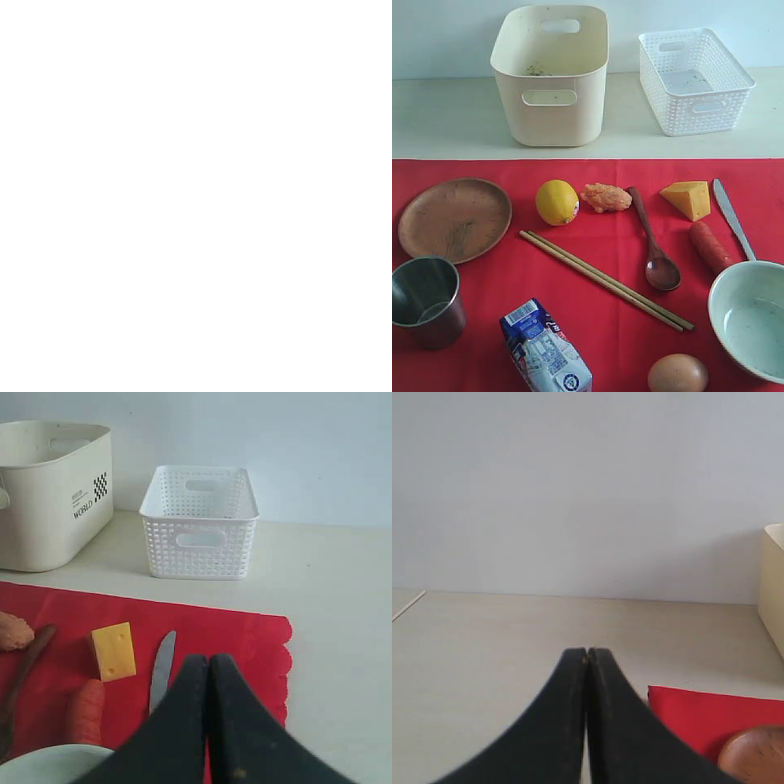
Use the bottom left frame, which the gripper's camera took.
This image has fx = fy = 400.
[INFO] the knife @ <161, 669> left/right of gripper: Left
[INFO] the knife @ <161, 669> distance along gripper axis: 21.8cm
